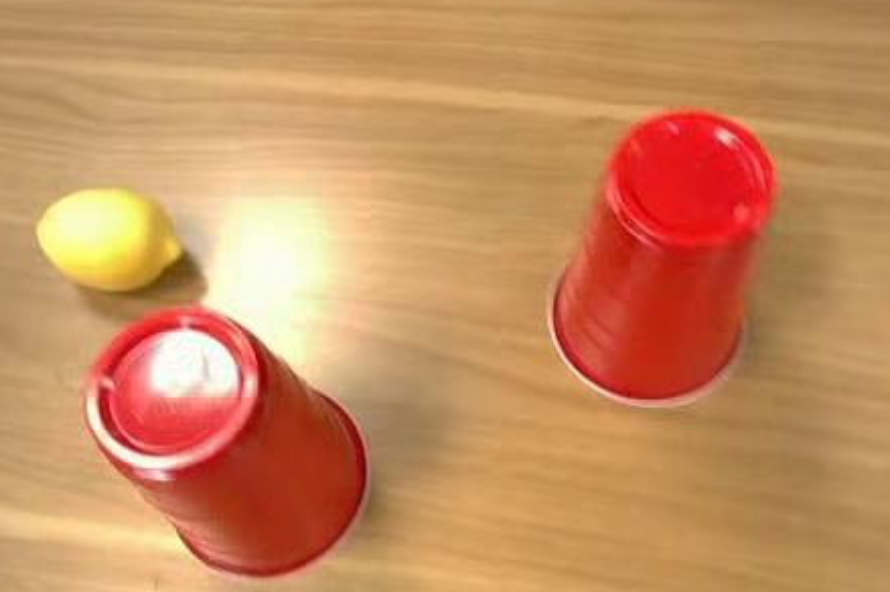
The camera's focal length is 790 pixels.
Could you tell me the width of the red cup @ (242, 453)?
Close to 67 millimeters.
